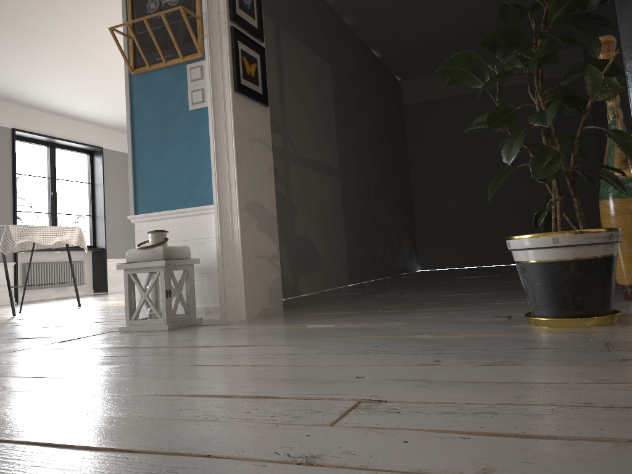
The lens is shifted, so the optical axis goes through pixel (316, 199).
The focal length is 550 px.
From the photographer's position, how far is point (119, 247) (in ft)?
33.0

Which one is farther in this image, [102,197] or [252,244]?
[102,197]

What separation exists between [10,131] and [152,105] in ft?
21.0

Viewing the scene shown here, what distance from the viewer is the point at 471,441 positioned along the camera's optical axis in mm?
754

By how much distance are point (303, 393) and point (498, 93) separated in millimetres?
1396

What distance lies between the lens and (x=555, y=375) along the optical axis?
109cm

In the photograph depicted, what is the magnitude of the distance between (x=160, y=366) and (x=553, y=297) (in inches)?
47.6

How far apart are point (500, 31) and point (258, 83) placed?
1567mm

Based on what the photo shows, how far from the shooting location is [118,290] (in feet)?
32.5

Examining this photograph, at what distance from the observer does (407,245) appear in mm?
7857

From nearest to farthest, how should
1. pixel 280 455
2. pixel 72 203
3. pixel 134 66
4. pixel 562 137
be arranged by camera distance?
pixel 280 455 → pixel 562 137 → pixel 134 66 → pixel 72 203

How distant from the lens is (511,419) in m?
0.83

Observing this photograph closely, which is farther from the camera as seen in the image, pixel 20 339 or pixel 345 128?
pixel 345 128

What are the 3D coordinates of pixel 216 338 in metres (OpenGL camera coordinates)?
(-0.38, -0.53, -2.09)

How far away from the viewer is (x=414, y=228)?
8.43 m

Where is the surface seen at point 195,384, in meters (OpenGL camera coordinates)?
(-0.28, -0.43, -1.25)

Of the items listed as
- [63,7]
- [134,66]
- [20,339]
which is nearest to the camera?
[20,339]

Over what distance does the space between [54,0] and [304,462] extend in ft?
18.9

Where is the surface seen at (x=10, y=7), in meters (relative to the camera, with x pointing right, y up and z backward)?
(-3.03, 1.91, -5.42)

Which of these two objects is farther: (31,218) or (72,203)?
(72,203)

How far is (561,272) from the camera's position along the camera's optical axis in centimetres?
168

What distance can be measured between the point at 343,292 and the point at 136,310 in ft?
6.89

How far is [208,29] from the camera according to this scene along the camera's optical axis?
2.89 metres
